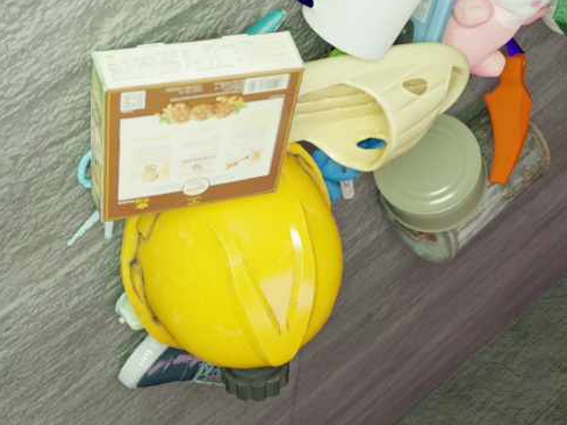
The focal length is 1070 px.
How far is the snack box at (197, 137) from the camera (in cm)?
78.4
